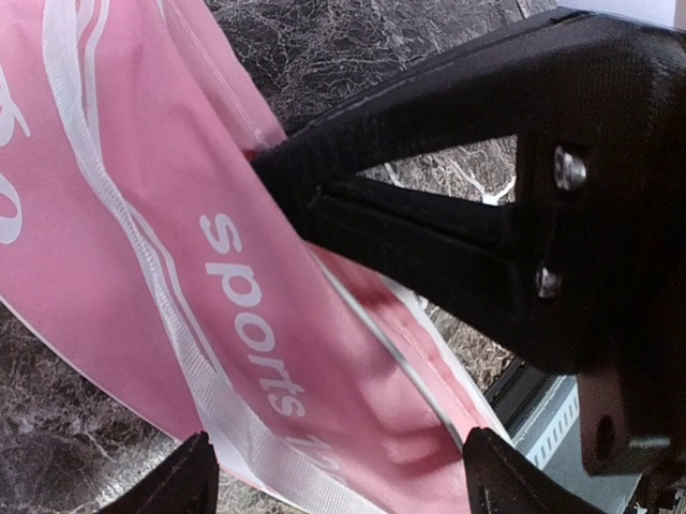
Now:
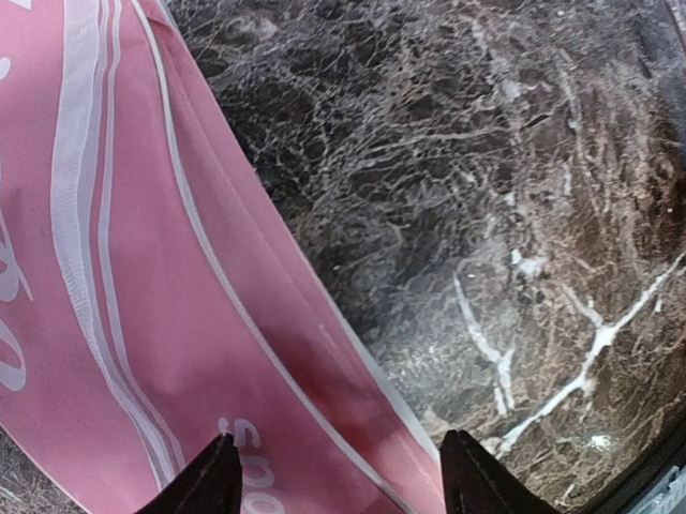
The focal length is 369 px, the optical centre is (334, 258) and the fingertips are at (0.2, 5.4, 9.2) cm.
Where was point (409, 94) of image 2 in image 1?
[335, 36]
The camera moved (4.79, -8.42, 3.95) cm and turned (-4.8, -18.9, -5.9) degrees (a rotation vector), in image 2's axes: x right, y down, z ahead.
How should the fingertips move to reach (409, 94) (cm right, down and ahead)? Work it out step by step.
Same point in image 1: (335, 36)
Lens distortion: too large to triangulate
Depth ≈ 13.5 cm
Right of the camera ≈ 3.0 cm
Down from the camera ≈ -6.5 cm
From the fingertips = (right, down, depth) - fingertips = (3.0, -6.5, 13.5) - (0.2, 5.4, 9.2) = (2.8, -11.9, 4.3) cm
Between the fingers? no
